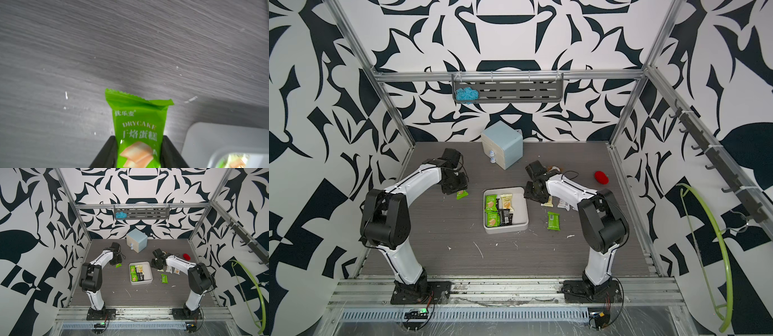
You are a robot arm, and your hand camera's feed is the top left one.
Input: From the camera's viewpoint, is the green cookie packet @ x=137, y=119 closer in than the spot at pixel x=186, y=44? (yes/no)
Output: yes
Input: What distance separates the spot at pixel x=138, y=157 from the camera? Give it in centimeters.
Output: ~7.9 centimeters
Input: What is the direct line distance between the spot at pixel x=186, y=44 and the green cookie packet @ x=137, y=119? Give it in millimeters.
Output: ~125 millimeters
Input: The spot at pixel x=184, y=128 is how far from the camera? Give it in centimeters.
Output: ~17.5 centimeters
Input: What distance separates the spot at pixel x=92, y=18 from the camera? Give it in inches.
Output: ~5.0 inches
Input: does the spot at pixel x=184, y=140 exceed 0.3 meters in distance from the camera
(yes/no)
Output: no
